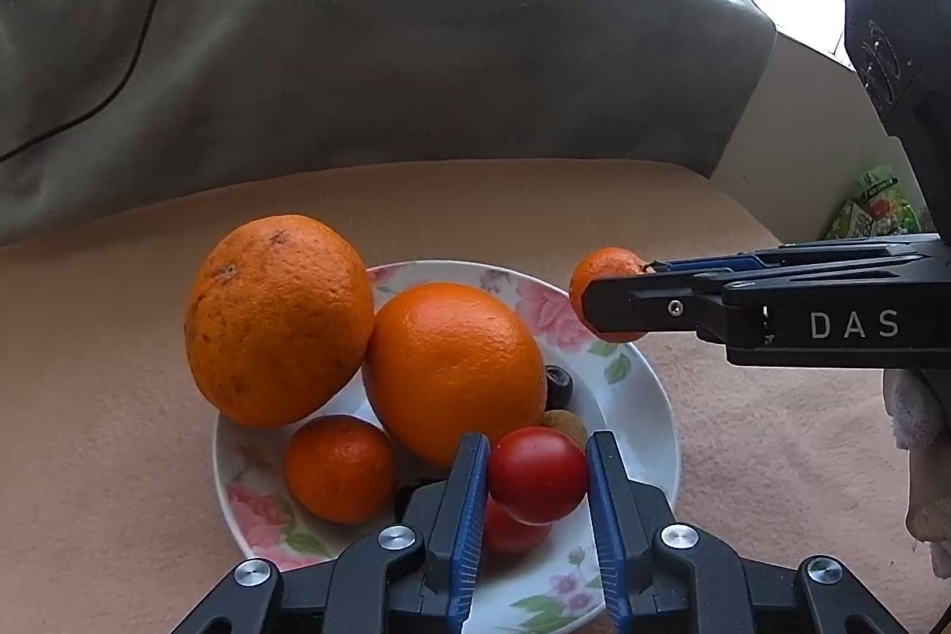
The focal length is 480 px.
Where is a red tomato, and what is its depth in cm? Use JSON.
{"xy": [536, 471], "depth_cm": 10.9}
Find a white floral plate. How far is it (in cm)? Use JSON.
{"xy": [528, 602], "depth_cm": 13.4}
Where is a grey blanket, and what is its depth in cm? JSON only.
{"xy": [305, 43], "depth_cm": 22.2}
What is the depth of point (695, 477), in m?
0.205
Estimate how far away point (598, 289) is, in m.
0.162
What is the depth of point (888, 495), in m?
0.215
